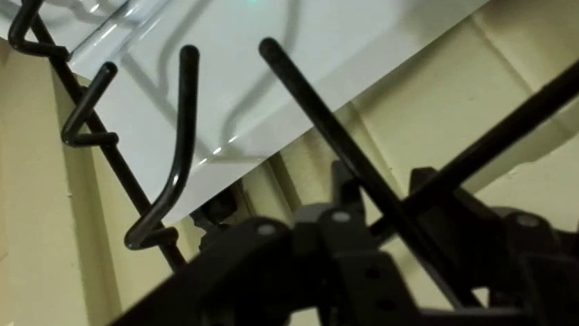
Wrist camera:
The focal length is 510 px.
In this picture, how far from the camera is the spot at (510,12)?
26.7 centimeters.
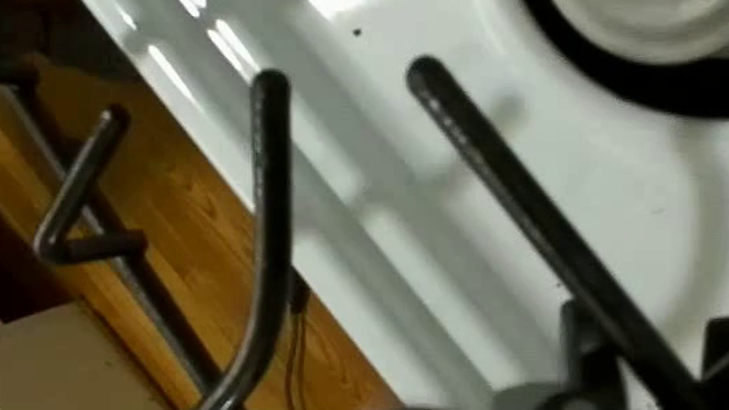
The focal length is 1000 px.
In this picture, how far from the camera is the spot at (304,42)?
26.8 centimeters.
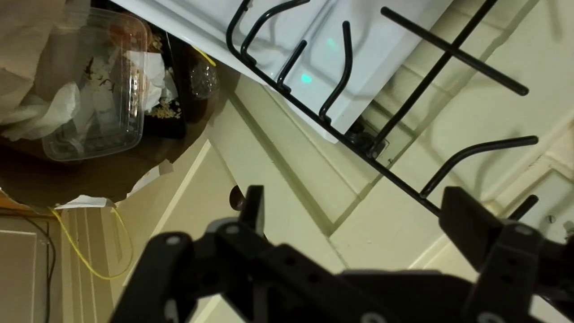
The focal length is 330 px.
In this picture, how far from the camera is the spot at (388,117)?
42.2 centimeters.
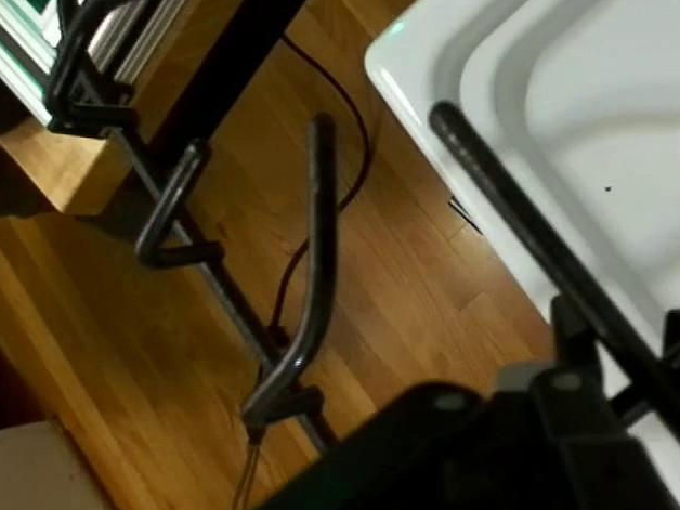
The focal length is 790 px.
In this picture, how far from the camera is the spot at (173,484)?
166.9 centimeters.
